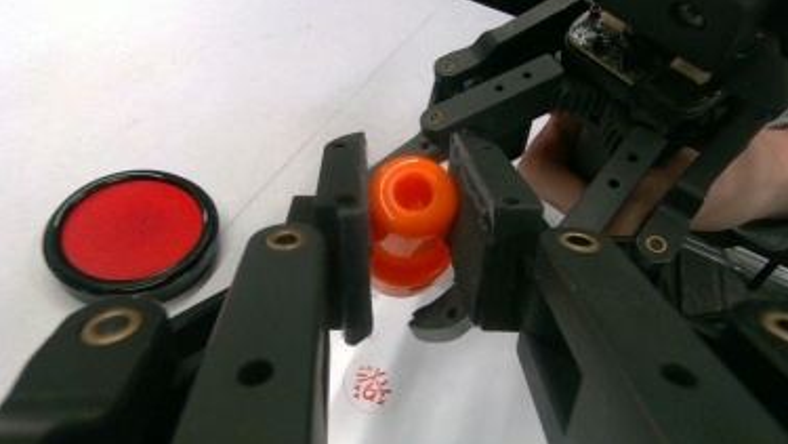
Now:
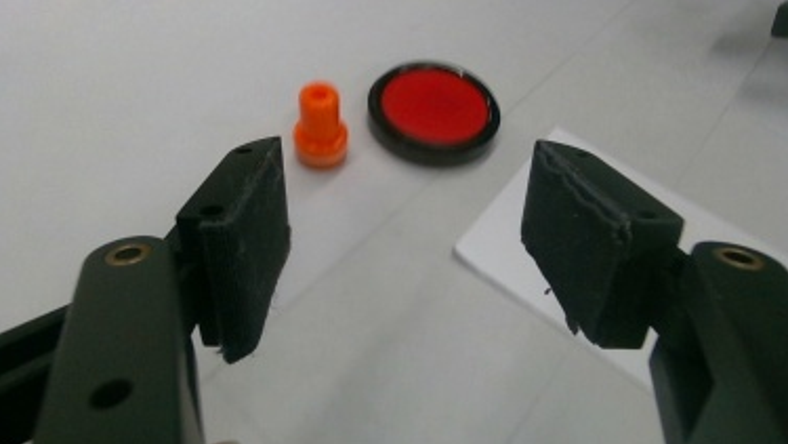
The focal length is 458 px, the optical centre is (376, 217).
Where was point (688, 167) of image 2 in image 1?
hidden
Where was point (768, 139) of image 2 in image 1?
hidden
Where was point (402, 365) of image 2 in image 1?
out of view
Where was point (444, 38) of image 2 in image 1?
[170, 132]
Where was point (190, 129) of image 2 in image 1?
out of view
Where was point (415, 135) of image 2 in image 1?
[102, 275]
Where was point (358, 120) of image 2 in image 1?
[39, 260]
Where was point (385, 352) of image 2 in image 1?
out of view
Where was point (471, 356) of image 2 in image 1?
out of view
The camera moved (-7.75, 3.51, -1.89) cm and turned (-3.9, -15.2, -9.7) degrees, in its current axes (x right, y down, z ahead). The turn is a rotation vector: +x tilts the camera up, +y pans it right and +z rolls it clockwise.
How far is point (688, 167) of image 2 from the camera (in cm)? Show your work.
Match in image 1: hidden, so can't triangulate
Depth ≈ 24.2 cm
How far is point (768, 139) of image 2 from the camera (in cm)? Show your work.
Match in image 1: hidden, so can't triangulate
Depth ≈ 26.0 cm
